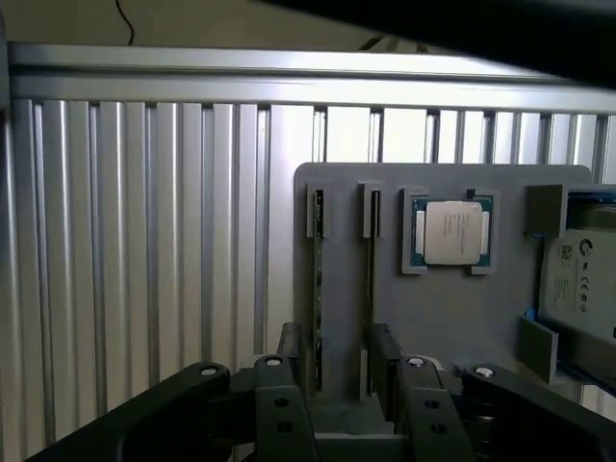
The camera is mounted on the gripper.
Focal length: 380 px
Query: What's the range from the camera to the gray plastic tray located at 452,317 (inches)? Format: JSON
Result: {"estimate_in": 10.7}
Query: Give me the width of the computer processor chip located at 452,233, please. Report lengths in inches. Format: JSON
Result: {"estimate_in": 1.5}
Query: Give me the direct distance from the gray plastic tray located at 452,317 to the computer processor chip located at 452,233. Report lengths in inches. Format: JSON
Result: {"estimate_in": 2.5}
